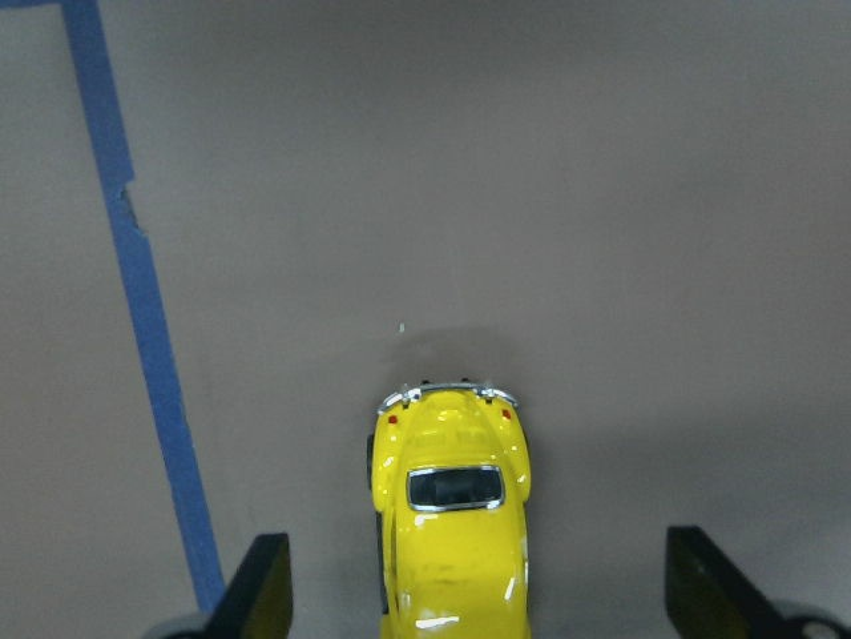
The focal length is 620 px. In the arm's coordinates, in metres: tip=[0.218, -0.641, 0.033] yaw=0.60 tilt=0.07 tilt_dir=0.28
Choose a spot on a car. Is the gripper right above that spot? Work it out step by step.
Car: at (447, 451)
Going straight down, the gripper lands at: (470, 531)
Error right in the picture ~ -0.004 m
Error up in the picture ~ 0.020 m
Picture right, in the arm's axes = (cos(yaw), sin(yaw)) = (cos(0.60), sin(0.60)) = (0.825, 0.565)
Picture up, in the arm's axes = (-sin(yaw), cos(yaw)) = (-0.565, 0.825)
Move = error right * picture right + error up * picture up = -0.004 * (0.825, 0.565) + 0.020 * (-0.565, 0.825) = (-0.015, 0.014) m
Target = tip + move = (0.218, -0.641) + (-0.015, 0.014) = (0.203, -0.627) m
Length of the move = sqrt((-0.015)**2 + 0.014**2) = 0.021 m
Lined up (within 0.02 m)? 0.021 >= 0.02, so no
